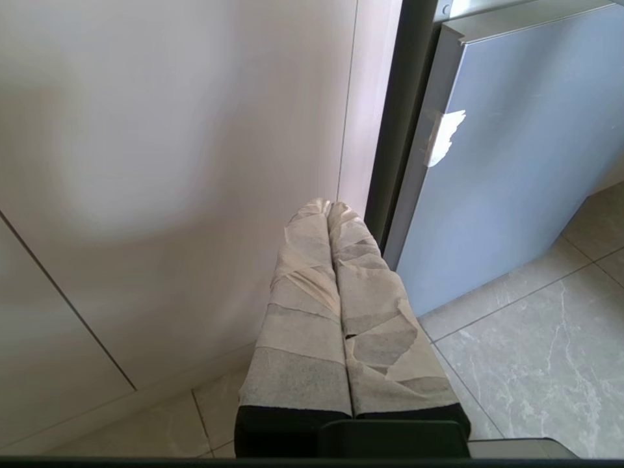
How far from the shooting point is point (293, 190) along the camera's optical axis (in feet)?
2.092

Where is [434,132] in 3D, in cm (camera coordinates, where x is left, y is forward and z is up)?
(-16.8, 59.3, 13.9)

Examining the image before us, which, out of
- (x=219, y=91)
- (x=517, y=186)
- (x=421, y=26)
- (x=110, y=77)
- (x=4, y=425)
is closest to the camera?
(x=110, y=77)

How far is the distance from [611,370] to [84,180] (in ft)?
4.033

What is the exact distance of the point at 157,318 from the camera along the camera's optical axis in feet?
2.194

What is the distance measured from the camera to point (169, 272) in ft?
1.983

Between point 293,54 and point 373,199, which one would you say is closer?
point 293,54

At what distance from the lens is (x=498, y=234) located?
3.149 feet

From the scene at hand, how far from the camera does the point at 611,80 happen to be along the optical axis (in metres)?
0.719

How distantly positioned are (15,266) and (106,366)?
0.300 m

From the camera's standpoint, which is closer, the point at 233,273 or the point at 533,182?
the point at 233,273

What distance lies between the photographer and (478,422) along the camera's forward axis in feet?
3.183

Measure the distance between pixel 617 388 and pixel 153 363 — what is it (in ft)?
3.515

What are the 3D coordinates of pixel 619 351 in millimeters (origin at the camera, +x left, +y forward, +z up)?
(-776, 1097, -298)

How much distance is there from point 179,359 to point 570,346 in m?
0.964

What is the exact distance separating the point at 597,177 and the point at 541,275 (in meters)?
0.331

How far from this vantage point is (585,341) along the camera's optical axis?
1.110m

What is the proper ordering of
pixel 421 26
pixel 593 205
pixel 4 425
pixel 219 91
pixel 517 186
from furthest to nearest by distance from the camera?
pixel 593 205 → pixel 517 186 → pixel 4 425 → pixel 421 26 → pixel 219 91

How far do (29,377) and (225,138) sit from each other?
1.502 ft

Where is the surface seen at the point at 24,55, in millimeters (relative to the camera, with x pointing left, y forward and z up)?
(230, 324, 143)

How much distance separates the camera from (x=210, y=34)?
402 mm

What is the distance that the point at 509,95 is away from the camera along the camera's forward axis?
0.602 metres

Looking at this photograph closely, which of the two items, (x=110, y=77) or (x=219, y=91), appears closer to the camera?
(x=110, y=77)
